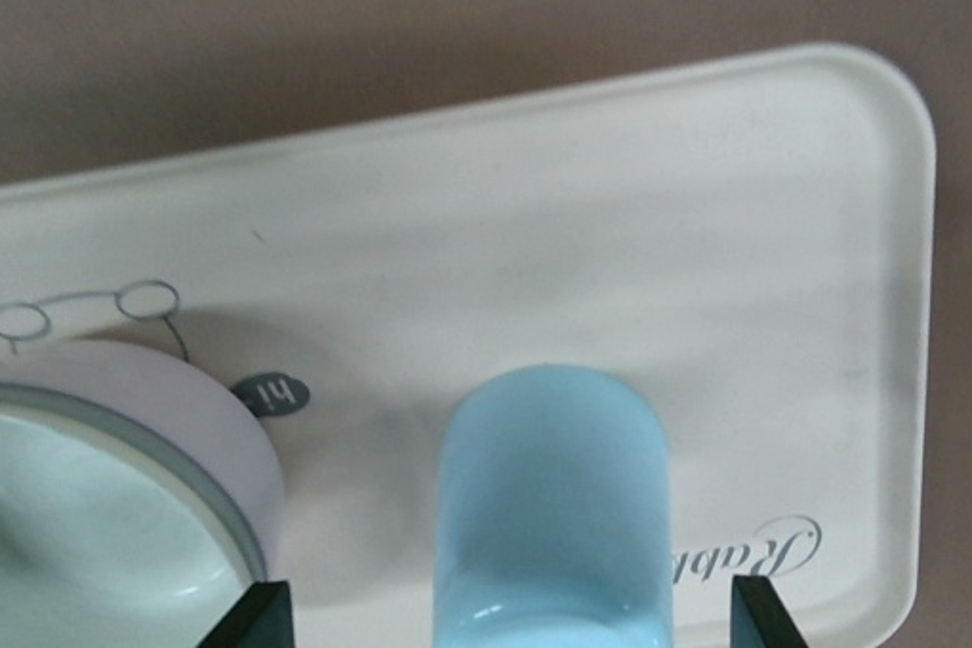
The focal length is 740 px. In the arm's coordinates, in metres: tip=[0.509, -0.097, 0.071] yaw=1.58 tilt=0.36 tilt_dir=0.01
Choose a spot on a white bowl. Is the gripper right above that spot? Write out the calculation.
White bowl: pixel (109, 485)
Where the gripper would land: (516, 590)
Error right in the picture ≈ -0.129 m
Error up in the picture ≈ -0.015 m, ignoring height (the point only appears above the landing spot because of the viewpoint)
Picture right, in the arm's axes = (cos(yaw), sin(yaw)) = (cos(1.58), sin(1.58)) = (-0.009, 1.000)
Picture up, in the arm's axes = (-sin(yaw), cos(yaw)) = (-1.000, -0.009)
Move = error right * picture right + error up * picture up = -0.129 * (-0.009, 1.000) + (-0.015) * (-1.000, -0.009) = (0.016, -0.129) m
Target = tip + move = (0.509, -0.097) + (0.016, -0.129) = (0.525, -0.226) m
Length of the move = sqrt(0.016^2 + (-0.129)^2) = 0.130 m
Lined up (within 0.02 m)? 0.130 >= 0.02, so no
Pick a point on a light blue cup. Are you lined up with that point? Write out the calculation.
Light blue cup: pixel (553, 561)
Where the gripper would land: (516, 590)
Error right in the picture ≈ 0.008 m
Error up in the picture ≈ 0.007 m
Picture right, in the arm's axes = (cos(yaw), sin(yaw)) = (cos(1.58), sin(1.58)) = (-0.009, 1.000)
Picture up, in the arm's axes = (-sin(yaw), cos(yaw)) = (-1.000, -0.009)
Move = error right * picture right + error up * picture up = 0.008 * (-0.009, 1.000) + 0.007 * (-1.000, -0.009) = (-0.007, 0.008) m
Target = tip + move = (0.509, -0.097) + (-0.007, 0.008) = (0.502, -0.089) m
Length of the move = sqrt((-0.007)^2 + 0.008^2) = 0.011 m
Lined up (within 0.02 m)? 0.011 < 0.02, so yes
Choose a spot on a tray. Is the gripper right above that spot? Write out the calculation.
Tray: pixel (748, 267)
Where the gripper would land: (516, 590)
Error right in the picture ≈ 0.065 m
Error up in the picture ≈ 0.044 m
Picture right, in the arm's axes = (cos(yaw), sin(yaw)) = (cos(1.58), sin(1.58)) = (-0.009, 1.000)
Picture up, in the arm's axes = (-sin(yaw), cos(yaw)) = (-1.000, -0.009)
Move = error right * picture right + error up * picture up = 0.065 * (-0.009, 1.000) + 0.044 * (-1.000, -0.009) = (-0.045, 0.065) m
Target = tip + move = (0.509, -0.097) + (-0.045, 0.065) = (0.464, -0.032) m
Length of the move = sqrt((-0.045)^2 + 0.065^2) = 0.079 m
Lined up (within 0.02 m)? 0.079 >= 0.02, so no
